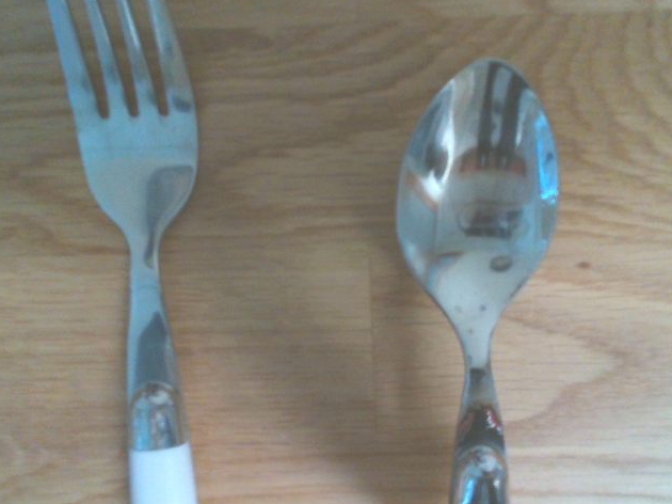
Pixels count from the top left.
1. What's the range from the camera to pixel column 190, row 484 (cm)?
15.9 cm
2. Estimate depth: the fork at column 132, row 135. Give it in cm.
15.9 cm
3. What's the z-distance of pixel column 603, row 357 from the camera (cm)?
16.8 cm
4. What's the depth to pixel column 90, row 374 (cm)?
16.6 cm
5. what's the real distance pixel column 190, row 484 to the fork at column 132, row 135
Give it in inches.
3.4 in
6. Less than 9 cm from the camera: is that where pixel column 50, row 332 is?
No
